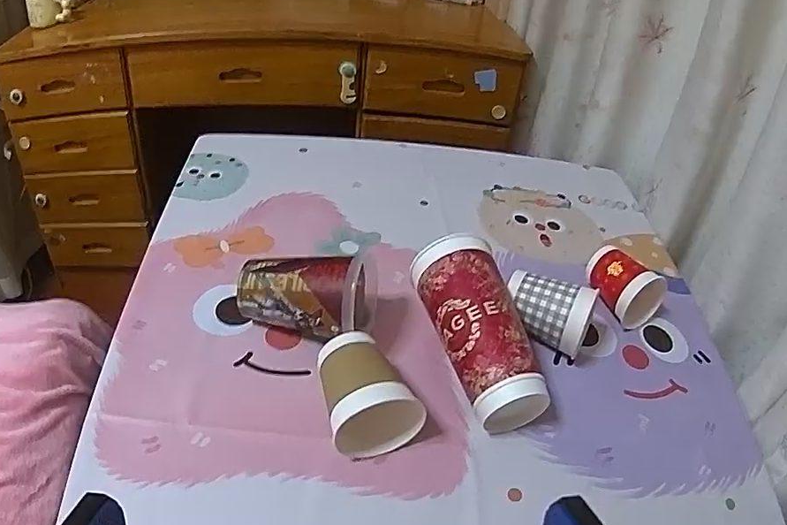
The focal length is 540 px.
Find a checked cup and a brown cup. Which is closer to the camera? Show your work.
Checked cup: pixel (553, 307), depth ≈ 50.0 cm
Brown cup: pixel (366, 397), depth ≈ 40.5 cm
Compare the depths: 40.5 < 50.0
Closer: brown cup
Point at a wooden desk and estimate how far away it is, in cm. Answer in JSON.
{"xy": [262, 72], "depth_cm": 109.5}
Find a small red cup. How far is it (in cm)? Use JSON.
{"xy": [624, 285], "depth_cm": 53.8}
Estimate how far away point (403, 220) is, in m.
0.67
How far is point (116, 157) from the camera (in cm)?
123.8
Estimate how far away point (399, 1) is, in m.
1.27
